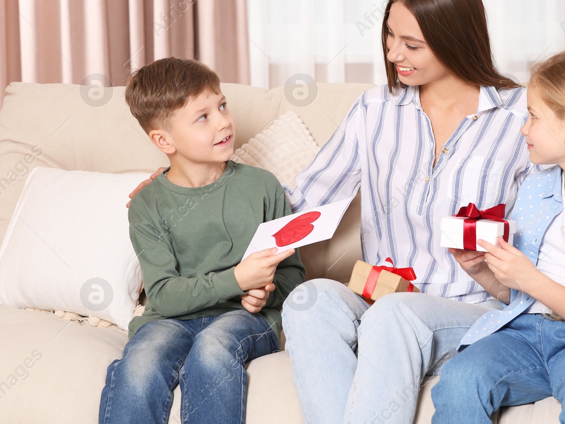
**Question:** Using depth, how far is the gift box at (475,228) from the white gift box at (480,228)?
A: 0.02 metres
B: 0.01 metres
**Answer:** B

**Question:** The white gift box at (480,228) — how long is it?
A: 0.12 metres
B: 0.20 metres
C: 0.34 metres
**Answer:** A

**Question:** How far does the white gift box at (480,228) lie from the point of view of this shot?
A: 0.89 metres
B: 2.53 metres
C: 4.27 metres
D: 1.50 metres
**Answer:** D

